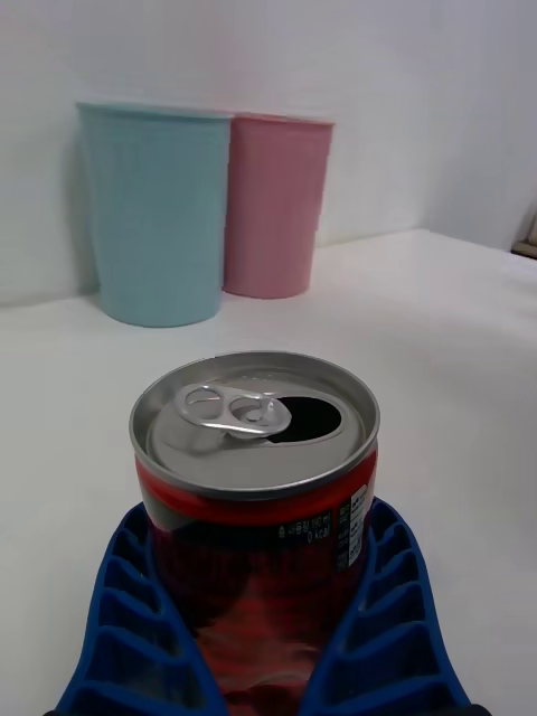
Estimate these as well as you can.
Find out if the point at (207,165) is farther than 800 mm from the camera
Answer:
No
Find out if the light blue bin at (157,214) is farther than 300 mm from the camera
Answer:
Yes
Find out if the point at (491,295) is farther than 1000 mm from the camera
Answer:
No
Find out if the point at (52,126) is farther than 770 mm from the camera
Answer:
No
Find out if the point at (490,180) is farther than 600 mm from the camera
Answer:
Yes
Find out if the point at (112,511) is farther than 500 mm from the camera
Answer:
No
